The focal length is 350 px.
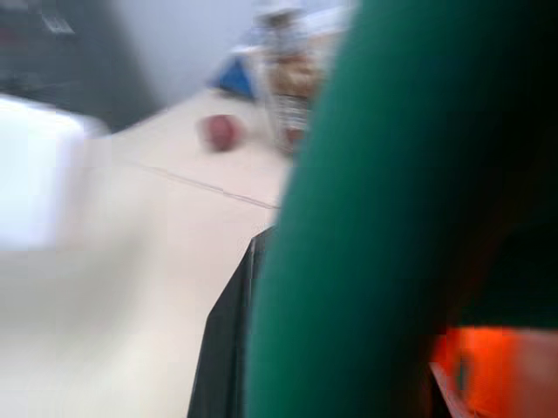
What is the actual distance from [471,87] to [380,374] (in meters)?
0.039

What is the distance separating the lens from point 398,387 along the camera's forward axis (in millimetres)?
47

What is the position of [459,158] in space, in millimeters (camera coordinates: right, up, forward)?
(24, 6, 44)

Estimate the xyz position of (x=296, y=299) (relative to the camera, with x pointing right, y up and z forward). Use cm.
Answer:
(0.3, -1.3, 4.9)

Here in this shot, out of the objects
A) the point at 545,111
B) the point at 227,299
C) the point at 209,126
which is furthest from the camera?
the point at 209,126

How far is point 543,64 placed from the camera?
0.037 m

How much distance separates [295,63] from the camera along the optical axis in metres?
0.360

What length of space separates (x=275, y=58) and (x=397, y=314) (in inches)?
14.27

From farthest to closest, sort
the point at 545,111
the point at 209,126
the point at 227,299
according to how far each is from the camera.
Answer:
the point at 209,126
the point at 227,299
the point at 545,111

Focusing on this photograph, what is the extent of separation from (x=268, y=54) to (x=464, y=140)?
1.184 feet

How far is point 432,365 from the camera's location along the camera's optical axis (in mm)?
50

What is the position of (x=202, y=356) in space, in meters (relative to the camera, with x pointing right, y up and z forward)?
(-0.012, -0.025, 0.057)

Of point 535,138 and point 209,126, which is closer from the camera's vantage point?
point 535,138

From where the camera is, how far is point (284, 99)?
38.3cm

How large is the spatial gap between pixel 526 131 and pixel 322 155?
2.3 cm

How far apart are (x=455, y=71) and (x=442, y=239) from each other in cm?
2.2

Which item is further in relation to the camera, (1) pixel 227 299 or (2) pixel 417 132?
(1) pixel 227 299

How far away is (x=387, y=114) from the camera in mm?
45

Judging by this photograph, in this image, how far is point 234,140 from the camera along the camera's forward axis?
498 millimetres

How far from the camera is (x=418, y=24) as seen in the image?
0.148ft

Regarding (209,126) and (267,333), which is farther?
(209,126)

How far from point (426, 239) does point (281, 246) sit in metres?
0.021

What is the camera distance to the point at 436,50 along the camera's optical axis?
4.4 centimetres
